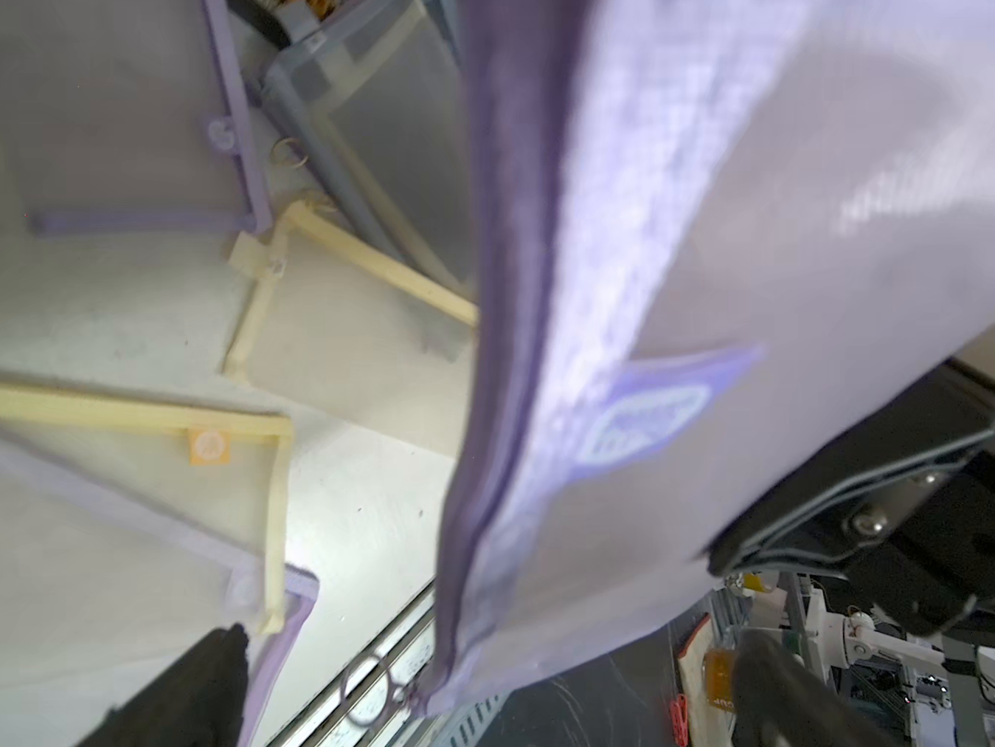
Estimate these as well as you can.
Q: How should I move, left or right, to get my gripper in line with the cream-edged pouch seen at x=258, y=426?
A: left
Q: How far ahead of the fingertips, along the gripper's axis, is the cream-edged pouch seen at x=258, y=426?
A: 0.194 metres
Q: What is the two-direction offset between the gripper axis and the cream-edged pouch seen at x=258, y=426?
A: 0.141 metres left, 0.074 metres down
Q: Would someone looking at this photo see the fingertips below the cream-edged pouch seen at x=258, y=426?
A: yes
